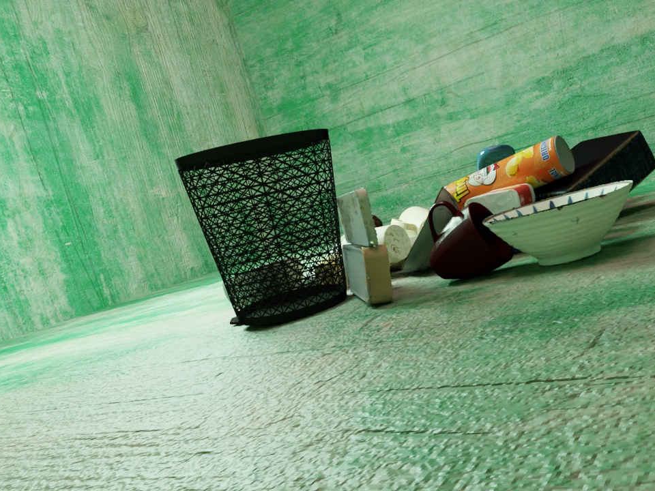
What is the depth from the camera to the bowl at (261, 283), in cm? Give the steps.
Edges: (230, 296), (303, 270)
Actual span across the line of sight ≈ 13.1 cm
Apparent span = √((303 - 230)² + (296 - 270)²) = 77 px
Focal length ≈ 630 px
Depth = focal length · actual span / apparent span = 630 · 13.1 / 77 = 107.2 cm
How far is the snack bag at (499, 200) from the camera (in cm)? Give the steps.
Edges: (464, 206), (532, 187)
Actual span across the line of sight ≈ 10.4 cm
Apparent span = √((532 - 464)² + (206 - 187)²) = 71 px
Depth = focal length · actual span / apparent span = 630 · 10.4 / 71 = 92.3 cm
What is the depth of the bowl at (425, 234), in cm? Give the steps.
Edges: (441, 187), (403, 272)
Actual span across the line of sight ≈ 14.5 cm
Apparent span = √((441 - 403)² + (272 - 187)²) = 93 px
Depth = focal length · actual span / apparent span = 630 · 14.5 / 93 = 98.2 cm
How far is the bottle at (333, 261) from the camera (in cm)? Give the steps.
Edges: (318, 280), (382, 222)
Actual span across the line of sight ≈ 15.1 cm
Apparent span = √((382 - 318)² + (280 - 222)²) = 86 px
Depth = focal length · actual span / apparent span = 630 · 15.1 / 86 = 110.6 cm
